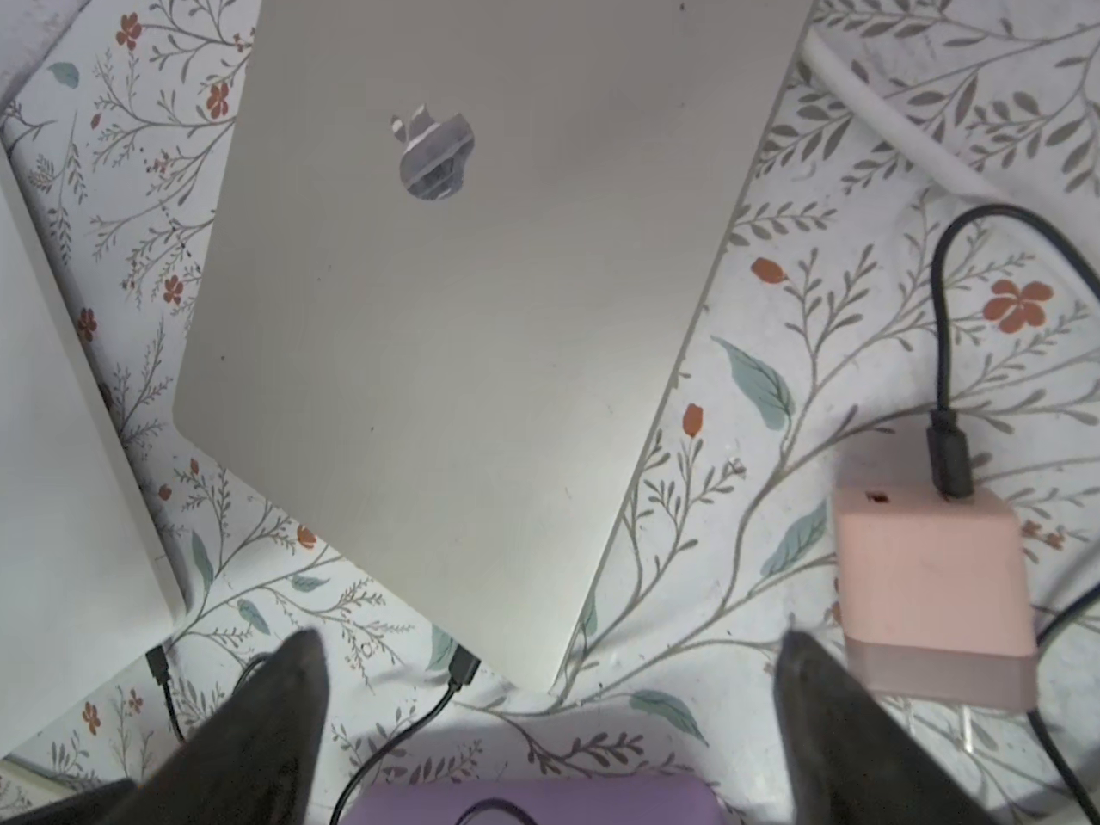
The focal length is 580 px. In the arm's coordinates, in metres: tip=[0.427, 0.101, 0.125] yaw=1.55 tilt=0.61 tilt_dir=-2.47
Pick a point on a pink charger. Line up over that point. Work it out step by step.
Pink charger: pixel (933, 578)
Going straight down, the gripper lands at: (687, 502)
Offset right in the image ~ 0.066 m
Offset up in the image ~ -0.004 m
Image right, in the arm's axes = (cos(yaw), sin(yaw)) = (cos(1.55), sin(1.55)) = (0.021, 1.000)
Image up, in the arm's axes = (-sin(yaw), cos(yaw)) = (-1.000, 0.021)
Move = offset right * image right + offset up * image up = 0.066 * (0.021, 1.000) + (-0.004) * (-1.000, 0.021) = (0.005, 0.066) m
Target = tip + move = (0.427, 0.101) + (0.005, 0.066) = (0.432, 0.167) m
Distance to move = sqrt(0.005**2 + 0.066**2) = 0.066 m
Lined up before the move (within 0.02 m)? 0.066 >= 0.02, so no
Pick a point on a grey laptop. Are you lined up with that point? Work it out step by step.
Grey laptop: pixel (537, 9)
Going straight down, the gripper lands at: (687, 502)
Offset right in the image ~ -0.045 m
Offset up in the image ~ 0.152 m
Image right, in the arm's axes = (cos(yaw), sin(yaw)) = (cos(1.55), sin(1.55)) = (0.021, 1.000)
Image up, in the arm's axes = (-sin(yaw), cos(yaw)) = (-1.000, 0.021)
Move = offset right * image right + offset up * image up = -0.045 * (0.021, 1.000) + 0.152 * (-1.000, 0.021) = (-0.153, -0.042) m
Target = tip + move = (0.427, 0.101) + (-0.153, -0.042) = (0.274, 0.059) m
Distance to move = sqrt((-0.153)**2 + (-0.042)**2) = 0.159 m
Lined up (within 0.02 m)? 0.159 >= 0.02, so no
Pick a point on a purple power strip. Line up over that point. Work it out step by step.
Purple power strip: pixel (623, 821)
Going straight down, the gripper lands at: (687, 502)
Offset right in the image ~ -0.015 m
Offset up in the image ~ -0.093 m
Image right, in the arm's axes = (cos(yaw), sin(yaw)) = (cos(1.55), sin(1.55)) = (0.021, 1.000)
Image up, in the arm's axes = (-sin(yaw), cos(yaw)) = (-1.000, 0.021)
Move = offset right * image right + offset up * image up = -0.015 * (0.021, 1.000) + (-0.093) * (-1.000, 0.021) = (0.093, -0.017) m
Target = tip + move = (0.427, 0.101) + (0.093, -0.017) = (0.520, 0.084) m
Distance to move = sqrt(0.093**2 + (-0.017)**2) = 0.095 m
Lined up before the move (within 0.02 m)? 0.095 >= 0.02, so no
